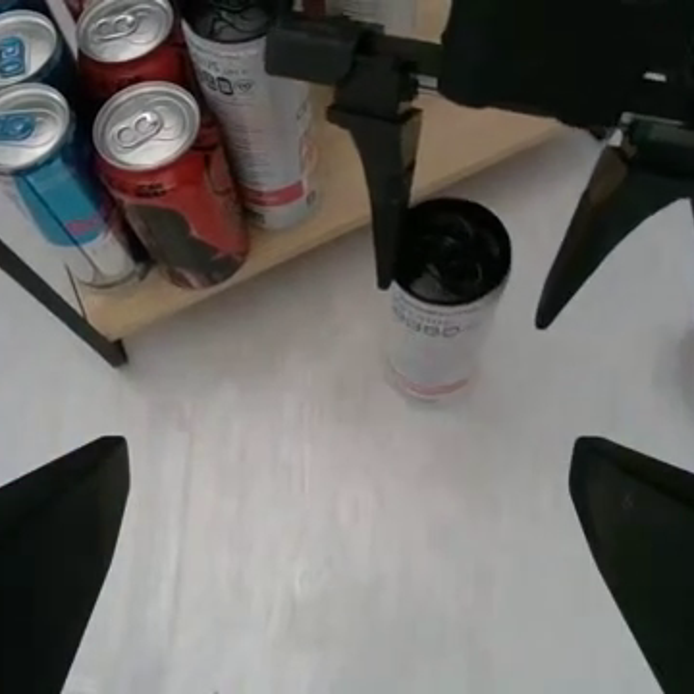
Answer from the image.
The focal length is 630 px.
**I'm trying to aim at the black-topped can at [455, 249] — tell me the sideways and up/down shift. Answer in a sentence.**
Lining the jaws up with the black-topped can at [455, 249] requires a translation of 6.3 centimeters to the right and 0.5 centimeters up.

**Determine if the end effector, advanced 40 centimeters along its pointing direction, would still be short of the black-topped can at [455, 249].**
no

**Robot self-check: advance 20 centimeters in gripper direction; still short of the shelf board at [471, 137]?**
yes

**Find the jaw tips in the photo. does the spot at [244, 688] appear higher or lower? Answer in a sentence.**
In the photo, the spot at [244, 688] appears lower than the jaw tips.

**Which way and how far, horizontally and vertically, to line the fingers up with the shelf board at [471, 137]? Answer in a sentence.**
Aiming the tool tip at the shelf board at [471, 137] without moving forward requires 11.5 centimeters to the right and 4.8 centimeters up.

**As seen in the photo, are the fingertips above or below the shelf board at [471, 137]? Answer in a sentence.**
In the photo, the fingertips are below the shelf board at [471, 137].

